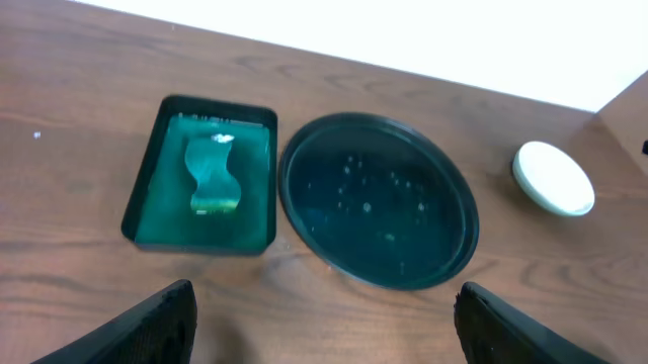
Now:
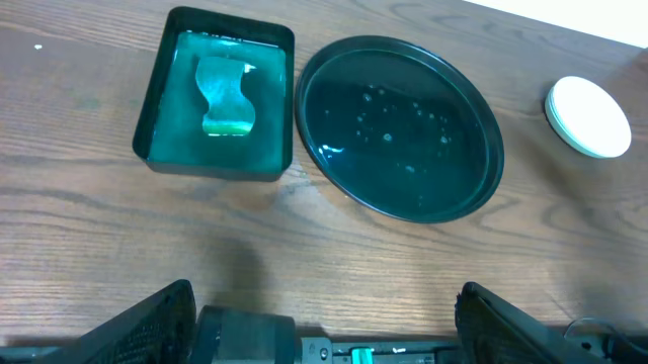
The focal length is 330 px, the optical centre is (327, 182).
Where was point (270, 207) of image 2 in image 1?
[255, 282]
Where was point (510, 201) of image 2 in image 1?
[488, 263]
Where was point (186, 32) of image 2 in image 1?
[178, 116]
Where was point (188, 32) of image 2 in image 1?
[180, 116]
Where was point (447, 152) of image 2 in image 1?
[424, 218]
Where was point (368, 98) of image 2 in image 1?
[347, 170]
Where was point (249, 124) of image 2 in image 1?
[235, 201]
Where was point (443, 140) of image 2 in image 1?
[421, 207]
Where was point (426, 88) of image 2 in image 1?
[402, 158]
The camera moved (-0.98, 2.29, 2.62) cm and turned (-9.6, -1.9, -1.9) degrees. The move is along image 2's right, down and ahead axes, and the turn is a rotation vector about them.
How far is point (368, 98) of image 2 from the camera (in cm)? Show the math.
Match in image 1: (347, 170)
Lens distortion: small
Without the rotation = (347, 170) rotated by (9.6, 1.9, 1.9) degrees = (360, 115)
Disparity in y = 115 - 98 = 17 px
Pixels from centre = 115 - 182 = -67 px
Depth = (focal length * move down - pixels from centre * move ahead) / disparity = (330 * 2.29 - (-67) * 2.62) / 17 = (755.7 - (-175.54)) / 17 = 931.24 / 17 = 54.8 cm
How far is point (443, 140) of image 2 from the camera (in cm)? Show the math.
Match in image 1: (421, 207)
Lens distortion: small
Without the rotation = (421, 207) rotated by (9.6, 1.9, 1.9) degrees = (433, 155)
Disparity in y = 155 - 140 = 15 px
Pixels from centre = 155 - 182 = -27 px
Depth = (focal length * move down - pixels from centre * move ahead) / disparity = (330 * 2.29 - (-27) * 2.62) / 15 = (755.7 - (-70.74)) / 15 = 826.44 / 15 = 55.1 cm
